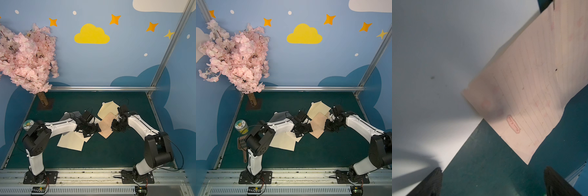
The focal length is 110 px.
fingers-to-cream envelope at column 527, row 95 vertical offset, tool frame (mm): up: 42
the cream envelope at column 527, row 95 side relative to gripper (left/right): right
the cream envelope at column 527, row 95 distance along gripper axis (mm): 53
